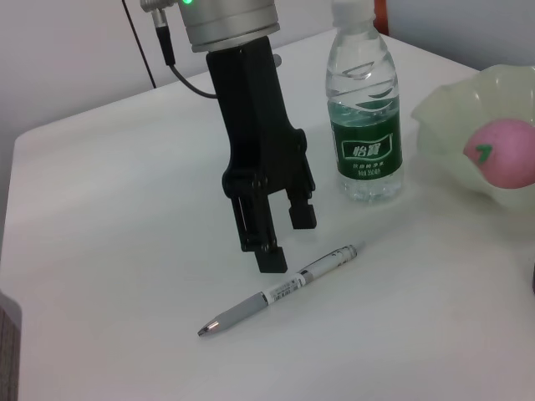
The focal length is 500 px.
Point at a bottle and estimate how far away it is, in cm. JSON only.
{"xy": [363, 92], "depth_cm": 40.7}
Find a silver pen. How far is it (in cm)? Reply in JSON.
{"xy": [346, 254], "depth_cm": 40.5}
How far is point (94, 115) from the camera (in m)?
0.796
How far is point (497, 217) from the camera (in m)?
0.417
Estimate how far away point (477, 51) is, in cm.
68.9
